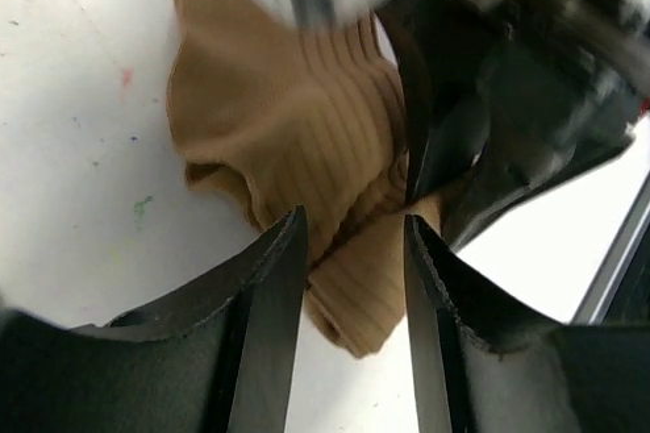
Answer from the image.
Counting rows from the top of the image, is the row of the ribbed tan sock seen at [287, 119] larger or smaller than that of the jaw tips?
smaller

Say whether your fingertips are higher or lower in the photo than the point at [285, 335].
higher

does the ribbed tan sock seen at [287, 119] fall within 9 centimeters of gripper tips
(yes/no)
yes

